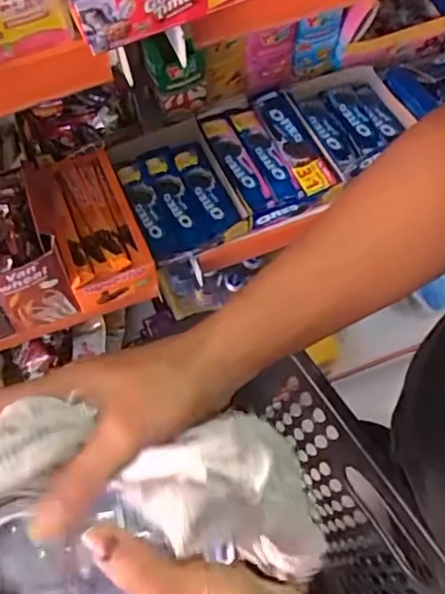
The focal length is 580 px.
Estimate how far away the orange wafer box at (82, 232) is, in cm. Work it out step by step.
Edges: (58, 161), (123, 306)
Actual size ≈ 21.5 cm
Size in pixels = sqrt((123 - 58)^2 + (306 - 161)^2) = 159 px
Depth = focal length * actual size / size in pixels = 580 * 21.5 / 159 = 78.4 cm
